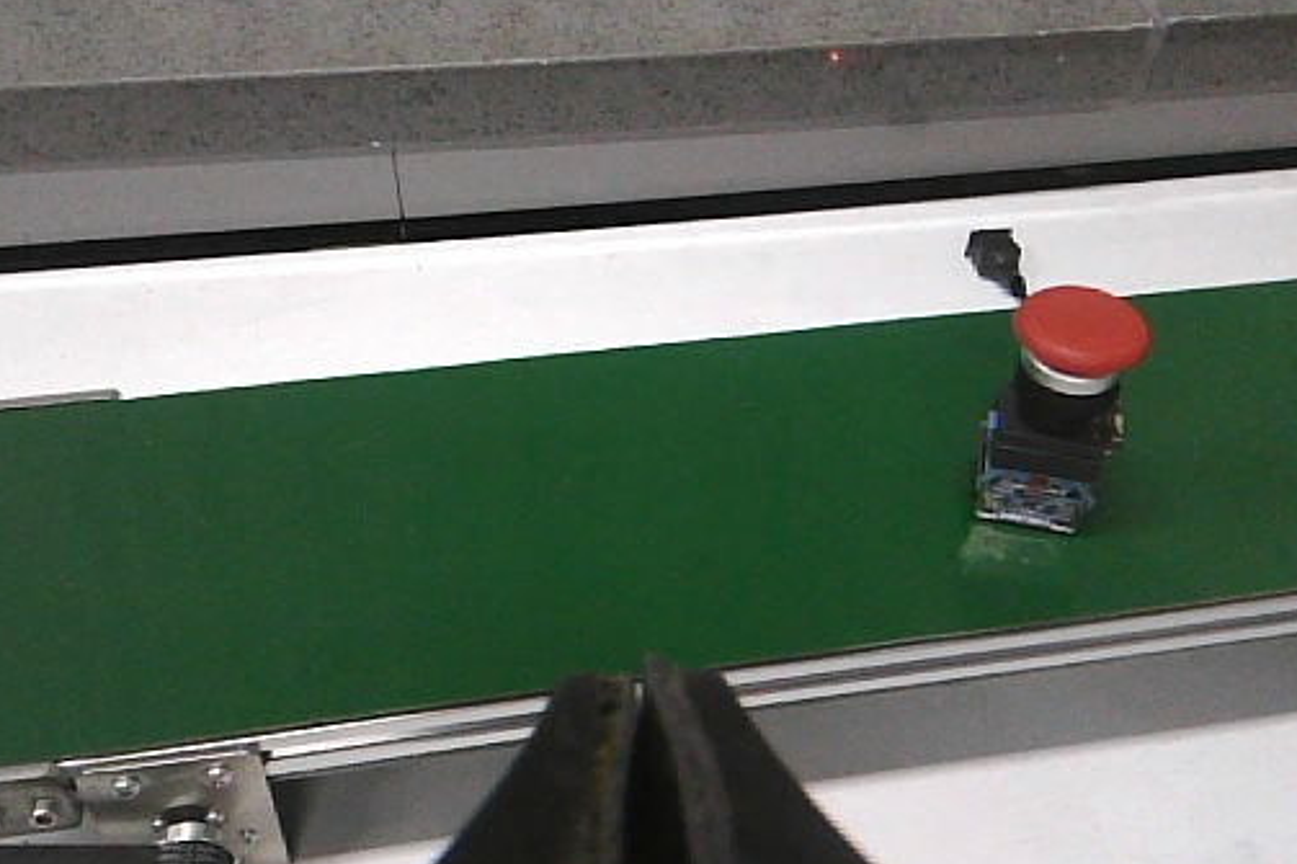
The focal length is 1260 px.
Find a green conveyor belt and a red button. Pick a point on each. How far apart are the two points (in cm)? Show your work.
Green conveyor belt: pixel (88, 576), depth ~ 39.1 cm
Red button: pixel (1081, 331), depth ~ 37.0 cm
Offset in the image plane ~ 30.7 cm
Depth offset = 39.1 - 37.0 = 2.1 cm
Straight-line distance = sqrt(offset in the image plane**2 + depth offset**2) = sqrt(30.7**2 + 2.1**2) = 30.8 cm
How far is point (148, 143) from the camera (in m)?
0.573
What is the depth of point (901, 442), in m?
0.438
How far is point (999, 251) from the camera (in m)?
0.624
